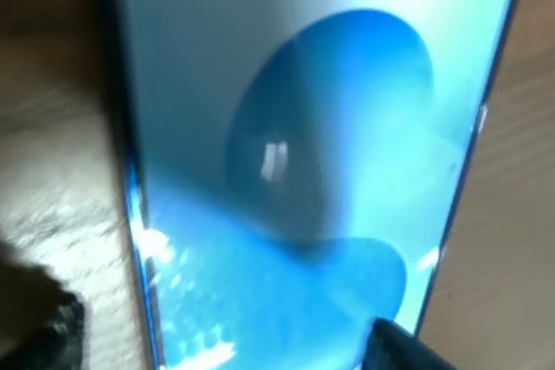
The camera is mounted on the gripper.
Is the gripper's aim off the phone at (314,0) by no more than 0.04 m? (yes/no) no
